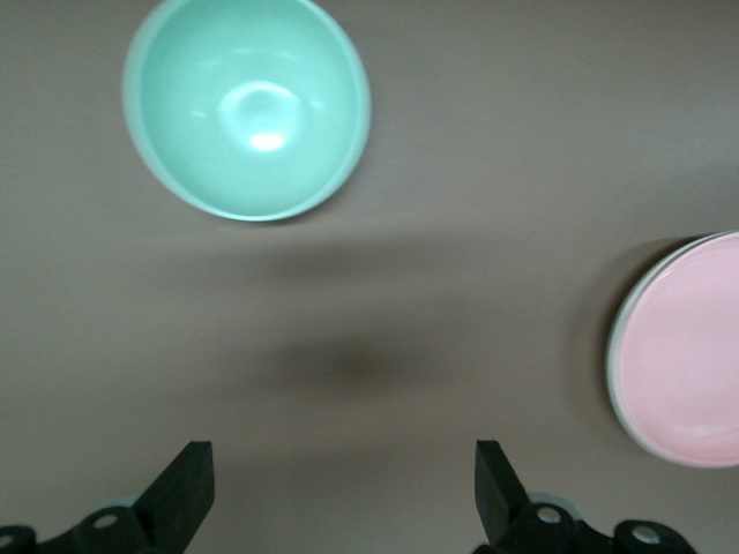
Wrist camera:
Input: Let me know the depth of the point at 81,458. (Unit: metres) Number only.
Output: 0.342
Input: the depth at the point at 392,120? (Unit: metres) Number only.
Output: 0.323
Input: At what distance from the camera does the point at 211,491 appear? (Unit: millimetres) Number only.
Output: 150
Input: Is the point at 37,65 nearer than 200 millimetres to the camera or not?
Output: Nope.
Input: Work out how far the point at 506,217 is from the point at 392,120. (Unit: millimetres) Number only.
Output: 113
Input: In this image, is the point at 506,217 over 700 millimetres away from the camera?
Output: Nope.
